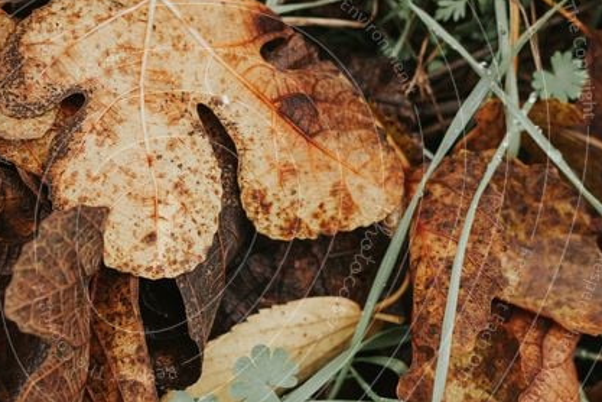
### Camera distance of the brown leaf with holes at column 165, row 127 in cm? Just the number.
33.3

